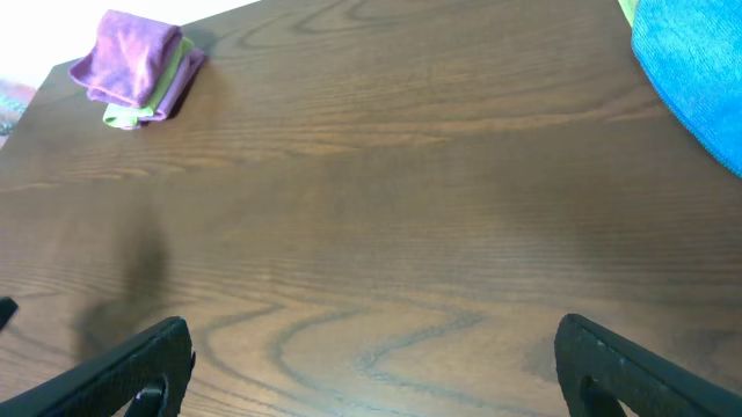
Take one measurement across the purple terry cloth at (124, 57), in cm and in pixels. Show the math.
True span ~ 10.5 cm
Edge pixels: (97, 43), (159, 76)
Span in the image = sqrt((159 - 97)**2 + (76 - 43)**2) = 70 px
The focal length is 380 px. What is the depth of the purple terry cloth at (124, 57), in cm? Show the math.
Distance = focal length * true span / span in the image = 380 * 10.5 / 70 = 57.0 cm
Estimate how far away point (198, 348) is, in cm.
39.5
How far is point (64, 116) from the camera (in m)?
0.759
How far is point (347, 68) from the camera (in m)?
0.497
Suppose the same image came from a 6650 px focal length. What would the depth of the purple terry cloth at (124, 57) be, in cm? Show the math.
Distance = focal length * true span / span in the image = 6650 * 10.5 / 70 = 997.5 cm
